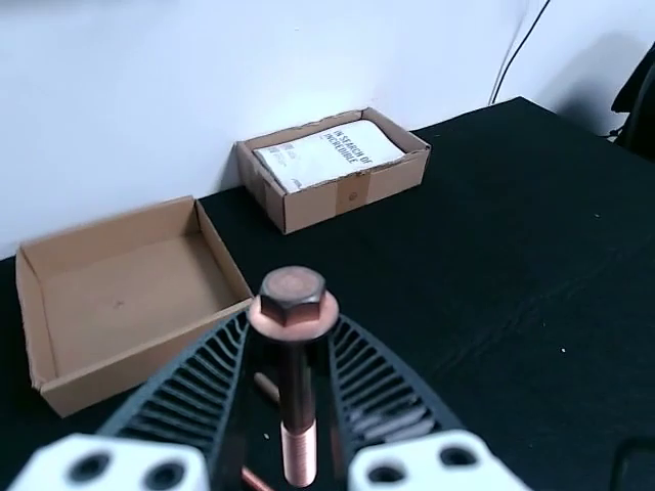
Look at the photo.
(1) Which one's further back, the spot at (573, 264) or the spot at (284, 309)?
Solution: the spot at (573, 264)
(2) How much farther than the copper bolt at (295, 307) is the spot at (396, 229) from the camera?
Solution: 14.6 inches
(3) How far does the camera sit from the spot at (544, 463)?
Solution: 12.4 inches
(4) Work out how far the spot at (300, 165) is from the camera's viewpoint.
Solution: 19.3 inches
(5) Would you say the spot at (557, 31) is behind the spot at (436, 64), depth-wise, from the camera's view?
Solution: yes
